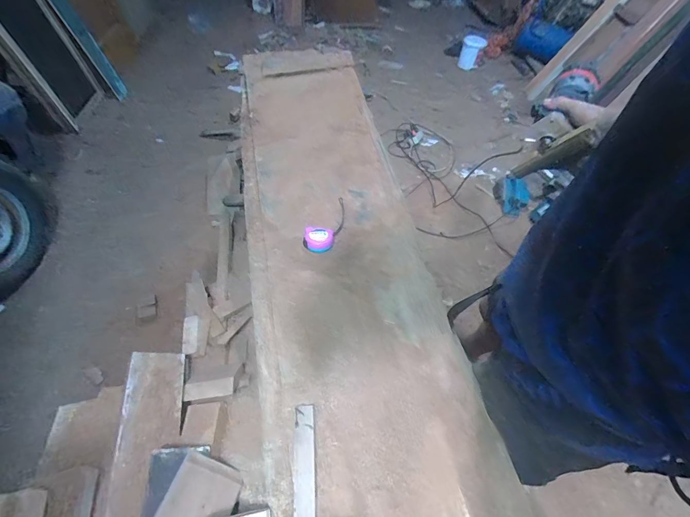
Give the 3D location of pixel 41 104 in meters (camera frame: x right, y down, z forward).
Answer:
(-1.849, -0.939, 2.126)

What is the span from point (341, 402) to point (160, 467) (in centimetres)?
33.8

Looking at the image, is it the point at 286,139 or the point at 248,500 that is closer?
the point at 248,500

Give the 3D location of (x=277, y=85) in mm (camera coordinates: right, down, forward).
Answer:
(-236, -603, 1215)

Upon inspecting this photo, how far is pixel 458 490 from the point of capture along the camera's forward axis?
58.4 centimetres

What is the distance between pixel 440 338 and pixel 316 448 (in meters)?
0.320

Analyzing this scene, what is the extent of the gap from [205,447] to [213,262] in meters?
1.253

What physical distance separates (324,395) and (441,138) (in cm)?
215.9

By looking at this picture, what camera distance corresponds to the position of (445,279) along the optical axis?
156.8cm

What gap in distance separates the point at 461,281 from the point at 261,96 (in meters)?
1.105

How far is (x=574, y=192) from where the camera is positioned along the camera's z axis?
32.1cm

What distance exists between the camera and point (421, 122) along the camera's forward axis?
246.8cm

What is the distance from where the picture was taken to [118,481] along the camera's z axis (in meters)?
0.618

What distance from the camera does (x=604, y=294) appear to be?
26.0 cm

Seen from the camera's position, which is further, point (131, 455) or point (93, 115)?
point (93, 115)

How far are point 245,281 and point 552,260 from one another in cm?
89.7

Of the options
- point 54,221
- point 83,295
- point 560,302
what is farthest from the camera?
point 54,221

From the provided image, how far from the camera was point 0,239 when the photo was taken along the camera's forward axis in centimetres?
163.6

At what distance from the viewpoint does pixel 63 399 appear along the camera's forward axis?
4.587 ft

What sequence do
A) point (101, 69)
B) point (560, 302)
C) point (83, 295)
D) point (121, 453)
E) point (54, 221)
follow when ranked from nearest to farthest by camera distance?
point (560, 302) < point (121, 453) < point (83, 295) < point (54, 221) < point (101, 69)

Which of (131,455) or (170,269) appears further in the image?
(170,269)

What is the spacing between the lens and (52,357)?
4.820ft

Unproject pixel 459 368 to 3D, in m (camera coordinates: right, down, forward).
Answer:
(0.225, 0.217, 0.689)
